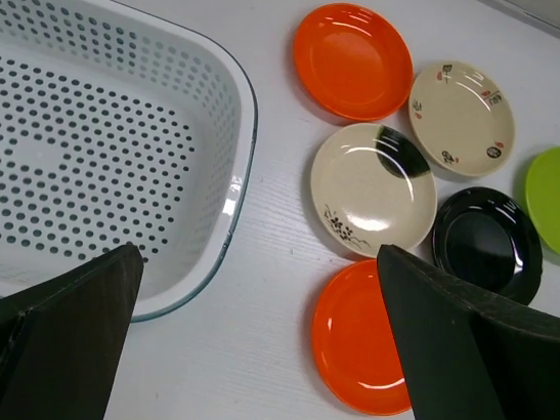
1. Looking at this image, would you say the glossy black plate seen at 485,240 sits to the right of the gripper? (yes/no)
Yes.
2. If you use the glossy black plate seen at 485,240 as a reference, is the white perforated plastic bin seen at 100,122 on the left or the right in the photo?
Left.
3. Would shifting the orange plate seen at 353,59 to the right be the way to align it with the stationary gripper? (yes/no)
No.
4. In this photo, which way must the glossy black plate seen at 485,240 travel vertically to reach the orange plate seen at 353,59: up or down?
Up.
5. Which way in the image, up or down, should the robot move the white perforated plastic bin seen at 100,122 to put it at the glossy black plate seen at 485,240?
Down.
